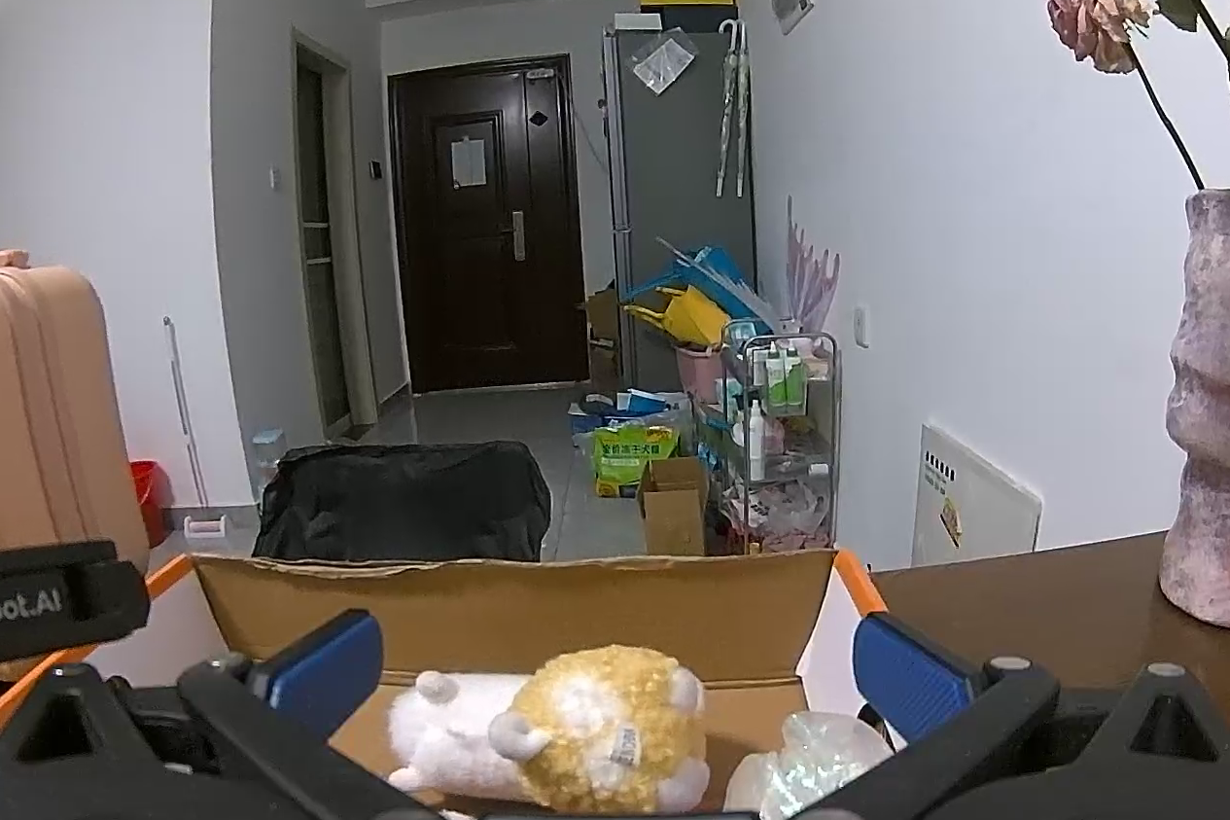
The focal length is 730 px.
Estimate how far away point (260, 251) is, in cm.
260.9
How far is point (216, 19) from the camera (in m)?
2.022
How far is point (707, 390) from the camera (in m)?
2.397
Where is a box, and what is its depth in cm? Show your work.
Position in the image: (675, 488)
Opposite edges: (641, 506), (704, 506)
Span in the image = 704 − 641 = 63 px
True span ≈ 17.2 cm
Depth = focal length × true span ÷ span in the image = 730 × 17.2 ÷ 63 = 199.3 cm
